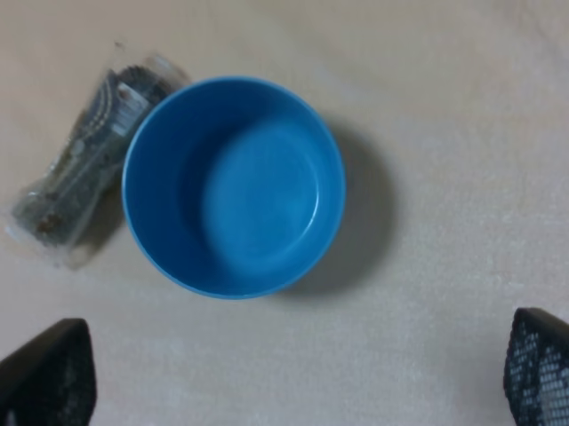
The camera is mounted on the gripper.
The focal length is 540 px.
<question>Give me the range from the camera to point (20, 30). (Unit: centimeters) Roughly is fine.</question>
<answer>about 34 cm</answer>
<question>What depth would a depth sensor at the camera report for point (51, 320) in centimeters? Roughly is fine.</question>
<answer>about 34 cm</answer>
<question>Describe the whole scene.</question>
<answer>A plain blue bowl or cup sits on a pale beige surface, seen from above. Partly behind it on the left is a clear plastic packet holding something dark, perhaps a coiled cable. Two dark gripper fingertips show at the lower left and lower right edges.</answer>
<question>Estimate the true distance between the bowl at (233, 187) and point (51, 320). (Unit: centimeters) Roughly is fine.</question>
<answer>about 14 cm</answer>
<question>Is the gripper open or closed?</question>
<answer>It's open.</answer>
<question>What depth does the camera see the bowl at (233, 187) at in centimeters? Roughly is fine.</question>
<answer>about 33 cm</answer>
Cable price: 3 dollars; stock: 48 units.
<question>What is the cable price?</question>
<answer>The cable price is 3 dollars.</answer>
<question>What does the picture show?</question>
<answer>It shows a blue round container next to a clear packet with dark contents on a light surface, with dark gripper tips at the lower corners.</answer>
